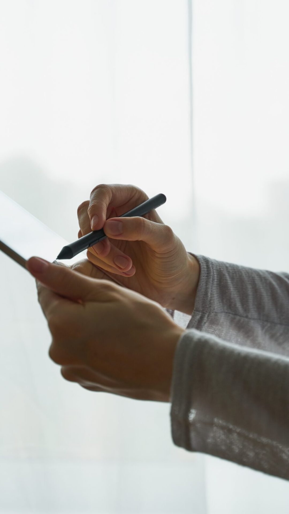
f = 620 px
<question>How much length does the black stylus @ 101,234 have?</question>
<answer>My estimate is 130 mm.</answer>
